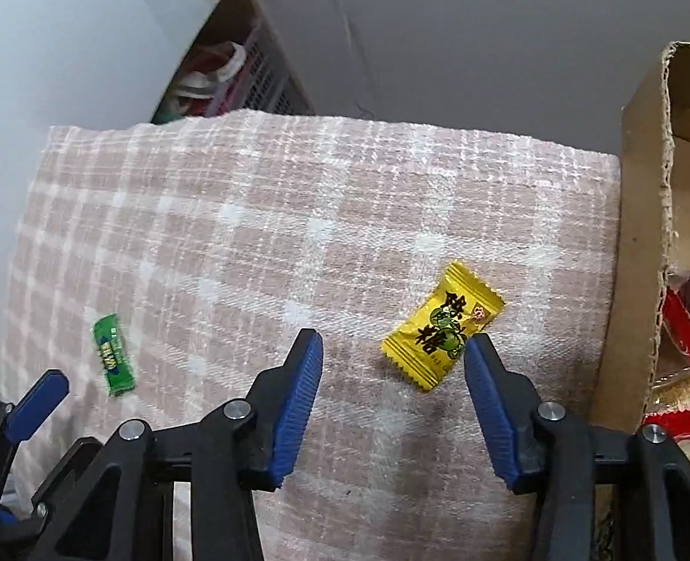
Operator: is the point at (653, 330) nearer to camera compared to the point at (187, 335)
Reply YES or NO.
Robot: YES
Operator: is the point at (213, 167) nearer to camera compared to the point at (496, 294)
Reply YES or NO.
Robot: NO
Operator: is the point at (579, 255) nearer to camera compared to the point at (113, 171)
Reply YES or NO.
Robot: YES
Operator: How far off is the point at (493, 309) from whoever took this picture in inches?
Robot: 5.1 inches
